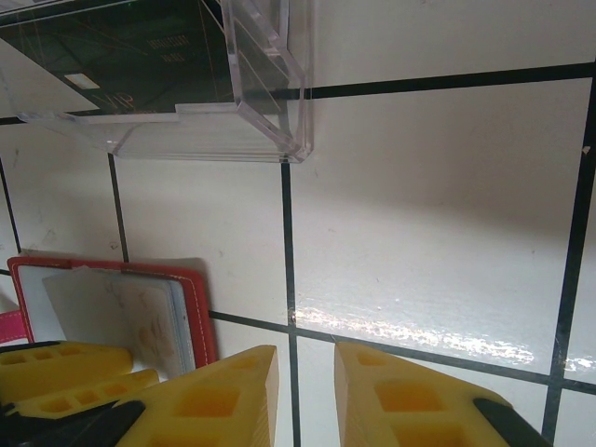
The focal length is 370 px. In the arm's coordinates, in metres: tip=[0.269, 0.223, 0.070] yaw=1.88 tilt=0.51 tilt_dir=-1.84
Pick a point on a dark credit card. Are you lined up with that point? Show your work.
Dark credit card: pixel (131, 56)
Spot straight below the gripper: (367, 287)
Offset right in the image ~ -0.067 m
Offset up in the image ~ 0.085 m
Image right, in the arm's axes = (cos(yaw), sin(yaw)) = (cos(1.88), sin(1.88)) = (-0.304, 0.953)
Image up, in the arm's axes = (-sin(yaw), cos(yaw)) = (-0.953, -0.304)
Move = offset right * image right + offset up * image up = -0.067 * (-0.304, 0.953) + 0.085 * (-0.953, -0.304) = (-0.061, -0.090) m
Target = tip + move = (0.269, 0.223) + (-0.061, -0.090) = (0.208, 0.133) m
Length of the move = sqrt((-0.061)**2 + (-0.090)**2) = 0.109 m
Lined up (within 0.02 m)? 0.109 >= 0.02, so no
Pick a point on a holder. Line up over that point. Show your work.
Holder: pixel (200, 318)
Spot straight below the gripper: (367, 287)
Offset right in the image ~ -0.079 m
Offset up in the image ~ -0.025 m
Image right, in the arm's axes = (cos(yaw), sin(yaw)) = (cos(1.88), sin(1.88)) = (-0.304, 0.953)
Image up, in the arm's axes = (-sin(yaw), cos(yaw)) = (-0.953, -0.304)
Move = offset right * image right + offset up * image up = -0.079 * (-0.304, 0.953) + (-0.025) * (-0.953, -0.304) = (0.048, -0.068) m
Target = tip + move = (0.269, 0.223) + (0.048, -0.068) = (0.317, 0.155) m
Length of the move = sqrt(0.048**2 + (-0.068)**2) = 0.083 m
Lined up already (within 0.02 m)? 0.083 >= 0.02, so no
